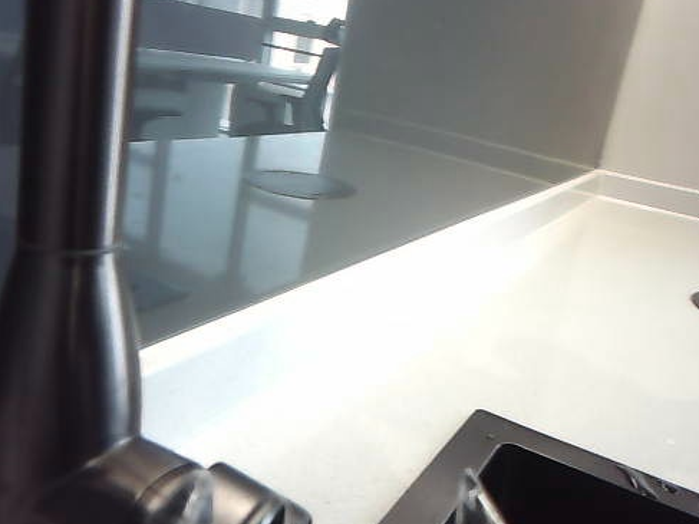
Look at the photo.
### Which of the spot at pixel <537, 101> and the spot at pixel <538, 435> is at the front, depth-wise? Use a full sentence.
Out of the spot at pixel <537, 101> and the spot at pixel <538, 435>, closest to the camera is the spot at pixel <538, 435>.

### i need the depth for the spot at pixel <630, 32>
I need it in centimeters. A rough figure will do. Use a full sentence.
From the viewpoint of this photo, the spot at pixel <630, 32> is 127cm away.

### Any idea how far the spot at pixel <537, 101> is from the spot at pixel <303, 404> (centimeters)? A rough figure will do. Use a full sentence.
Measured point to point, the spot at pixel <537, 101> and the spot at pixel <303, 404> are 59cm apart.

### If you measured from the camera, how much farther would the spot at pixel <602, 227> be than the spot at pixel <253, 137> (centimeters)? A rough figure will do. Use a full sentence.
The spot at pixel <602, 227> sits deeper in the scene than the spot at pixel <253, 137>, by 70cm.

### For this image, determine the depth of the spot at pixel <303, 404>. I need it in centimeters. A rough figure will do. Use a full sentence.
The spot at pixel <303, 404> sits 40cm from the camera.

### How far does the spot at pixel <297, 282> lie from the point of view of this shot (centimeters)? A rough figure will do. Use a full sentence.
From the lens, the spot at pixel <297, 282> is about 45cm away.

